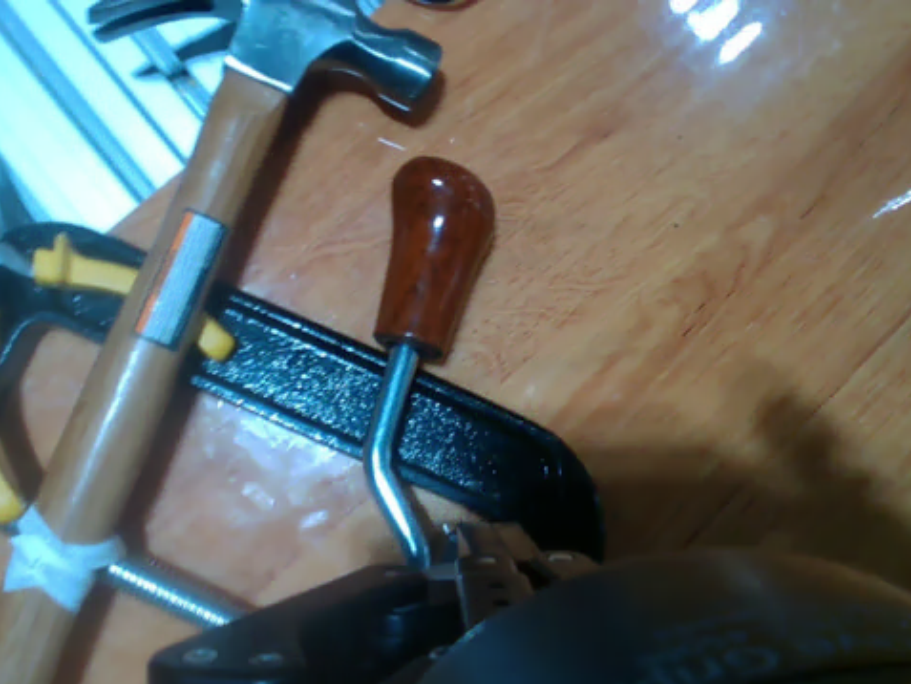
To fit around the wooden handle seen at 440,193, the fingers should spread 0.035 meters.
